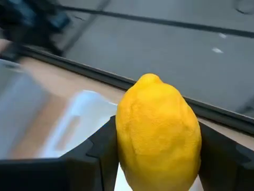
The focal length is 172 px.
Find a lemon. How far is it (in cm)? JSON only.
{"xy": [158, 133], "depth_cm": 7.4}
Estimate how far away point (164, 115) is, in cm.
7.7
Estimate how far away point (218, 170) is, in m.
0.07
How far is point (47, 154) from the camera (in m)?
0.23
